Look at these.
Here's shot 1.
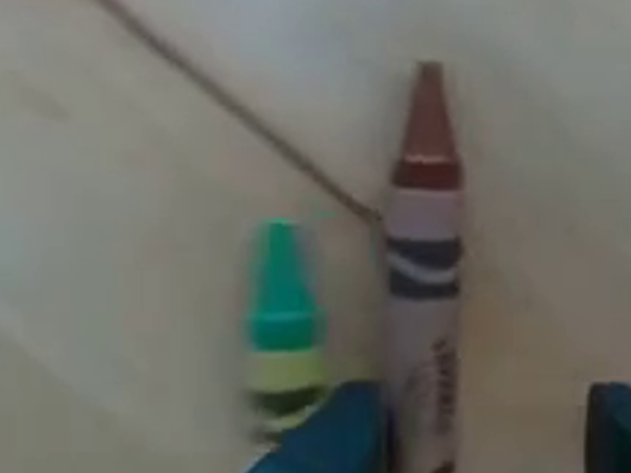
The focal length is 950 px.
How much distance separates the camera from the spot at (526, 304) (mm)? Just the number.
109
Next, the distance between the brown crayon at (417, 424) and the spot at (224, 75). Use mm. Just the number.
44
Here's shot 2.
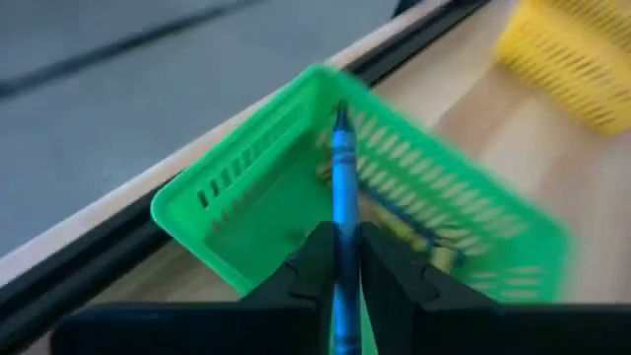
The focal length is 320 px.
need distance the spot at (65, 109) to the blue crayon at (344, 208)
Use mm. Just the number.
1019
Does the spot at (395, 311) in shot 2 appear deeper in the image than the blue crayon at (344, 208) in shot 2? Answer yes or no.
No
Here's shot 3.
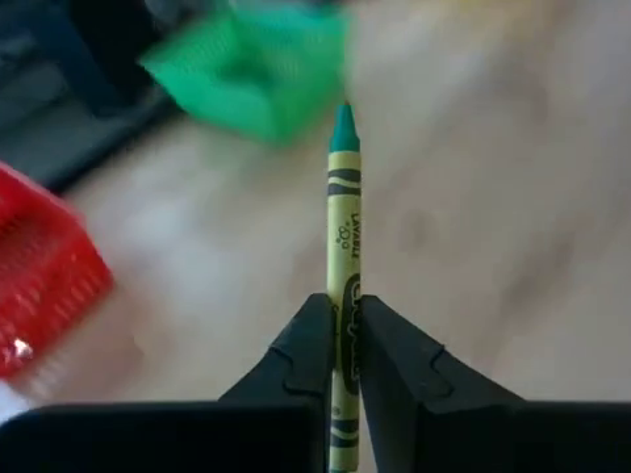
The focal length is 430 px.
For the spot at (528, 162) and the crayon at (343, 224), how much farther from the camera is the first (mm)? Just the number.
175
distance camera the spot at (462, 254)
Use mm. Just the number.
241
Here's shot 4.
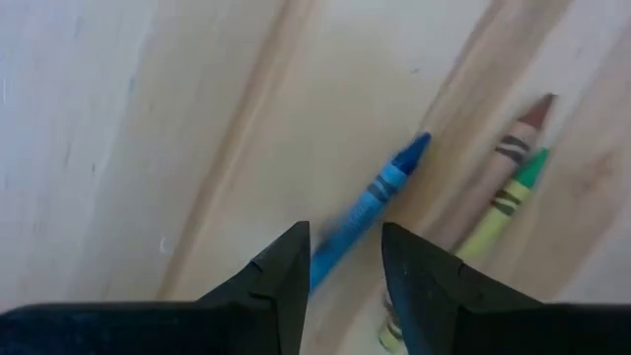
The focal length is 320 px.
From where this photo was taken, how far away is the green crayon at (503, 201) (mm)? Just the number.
109
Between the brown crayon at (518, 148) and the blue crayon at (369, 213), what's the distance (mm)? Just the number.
55
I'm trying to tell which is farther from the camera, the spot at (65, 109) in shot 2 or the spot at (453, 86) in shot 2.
spot at (65, 109) in shot 2
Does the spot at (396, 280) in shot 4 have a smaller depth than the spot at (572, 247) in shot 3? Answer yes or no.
Yes
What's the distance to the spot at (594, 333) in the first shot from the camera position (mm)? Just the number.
109
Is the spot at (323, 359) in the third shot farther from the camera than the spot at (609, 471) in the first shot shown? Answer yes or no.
No
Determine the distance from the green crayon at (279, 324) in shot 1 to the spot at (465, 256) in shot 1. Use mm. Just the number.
22
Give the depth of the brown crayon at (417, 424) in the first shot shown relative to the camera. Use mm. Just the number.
105
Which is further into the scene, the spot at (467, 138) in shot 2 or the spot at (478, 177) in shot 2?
spot at (467, 138) in shot 2
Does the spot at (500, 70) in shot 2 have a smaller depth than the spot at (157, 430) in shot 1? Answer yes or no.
No
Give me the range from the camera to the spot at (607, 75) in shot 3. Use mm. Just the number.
311
